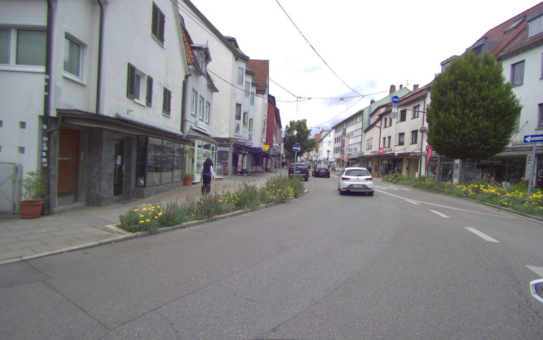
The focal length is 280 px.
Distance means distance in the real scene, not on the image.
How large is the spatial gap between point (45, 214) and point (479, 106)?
20.4 metres

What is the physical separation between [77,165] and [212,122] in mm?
15948

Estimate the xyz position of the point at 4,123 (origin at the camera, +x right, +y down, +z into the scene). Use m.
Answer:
(-6.91, -1.18, 7.15)

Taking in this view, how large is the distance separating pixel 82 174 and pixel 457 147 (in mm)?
19515

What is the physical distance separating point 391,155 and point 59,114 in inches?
1464

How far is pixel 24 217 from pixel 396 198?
12570 mm

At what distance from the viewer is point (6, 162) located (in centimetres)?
721

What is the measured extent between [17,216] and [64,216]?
96cm

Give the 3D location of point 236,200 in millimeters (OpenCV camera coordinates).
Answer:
(-1262, 923, 9326)

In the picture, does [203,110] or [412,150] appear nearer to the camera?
[203,110]

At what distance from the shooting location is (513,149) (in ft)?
65.2

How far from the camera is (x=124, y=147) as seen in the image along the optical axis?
402 inches

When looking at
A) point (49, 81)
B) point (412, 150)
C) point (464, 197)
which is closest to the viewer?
point (49, 81)

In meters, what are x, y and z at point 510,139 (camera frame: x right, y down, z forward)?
(17.11, -2.25, 20.12)

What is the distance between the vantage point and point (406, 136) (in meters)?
34.1

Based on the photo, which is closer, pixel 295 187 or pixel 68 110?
pixel 68 110

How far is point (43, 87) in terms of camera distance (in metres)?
6.94

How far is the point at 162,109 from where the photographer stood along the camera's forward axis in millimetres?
12737

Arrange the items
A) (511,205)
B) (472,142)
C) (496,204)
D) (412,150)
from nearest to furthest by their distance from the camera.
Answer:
(511,205)
(496,204)
(472,142)
(412,150)

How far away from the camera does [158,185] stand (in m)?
11.9

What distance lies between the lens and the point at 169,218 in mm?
6703

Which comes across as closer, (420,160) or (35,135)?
(35,135)

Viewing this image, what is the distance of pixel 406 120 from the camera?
34168 mm
